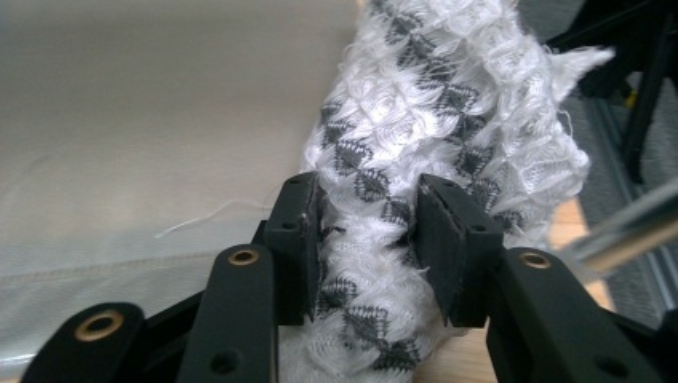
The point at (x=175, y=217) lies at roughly 12.2 cm from the camera.
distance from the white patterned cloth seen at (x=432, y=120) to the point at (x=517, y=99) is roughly 2.4 cm
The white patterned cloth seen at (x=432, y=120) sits 9.7 cm from the camera.
